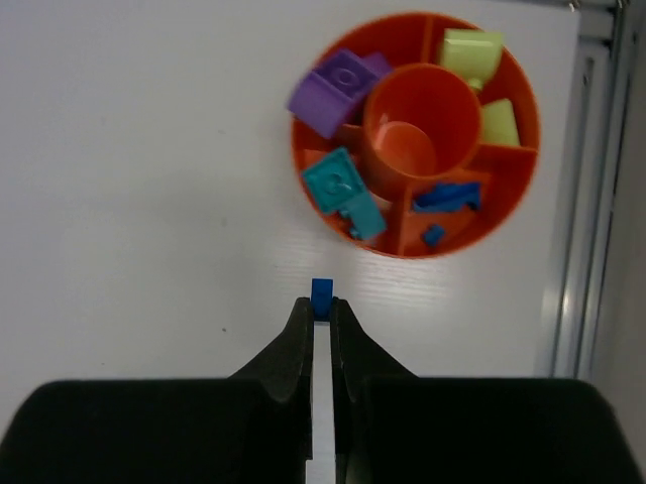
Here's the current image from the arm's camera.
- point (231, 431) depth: 3.2 cm.
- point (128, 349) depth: 33.0 cm.
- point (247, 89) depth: 33.1 cm.
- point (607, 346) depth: 33.6 cm.
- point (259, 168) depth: 33.0 cm.
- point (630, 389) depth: 31.1 cm.
